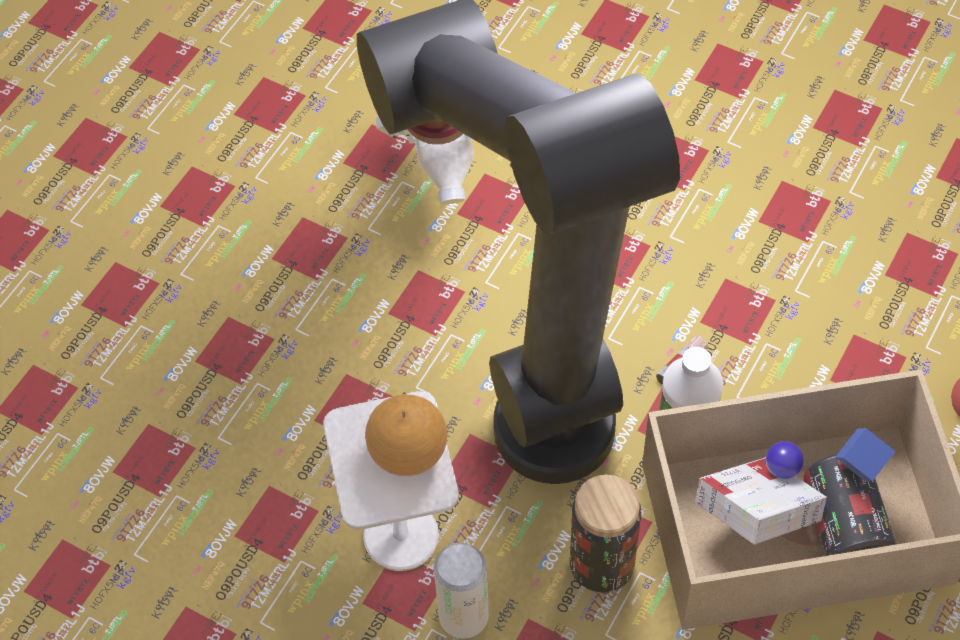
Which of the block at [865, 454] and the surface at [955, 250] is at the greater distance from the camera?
the surface at [955, 250]
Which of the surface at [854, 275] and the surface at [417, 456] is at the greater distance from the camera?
the surface at [854, 275]
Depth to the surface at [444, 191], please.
1.99 m
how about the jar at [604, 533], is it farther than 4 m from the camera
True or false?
false
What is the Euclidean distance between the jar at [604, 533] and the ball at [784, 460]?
0.23 m
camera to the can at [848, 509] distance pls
1.83 m
